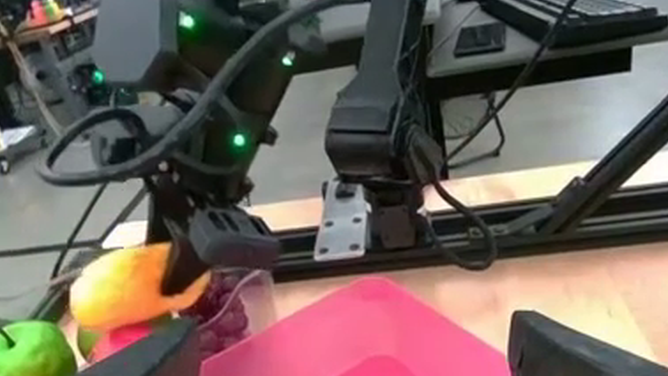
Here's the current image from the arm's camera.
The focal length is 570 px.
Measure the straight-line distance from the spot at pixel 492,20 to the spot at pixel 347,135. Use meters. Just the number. 0.675
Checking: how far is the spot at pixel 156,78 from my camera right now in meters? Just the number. 0.297
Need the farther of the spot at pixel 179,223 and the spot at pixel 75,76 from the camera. spot at pixel 75,76
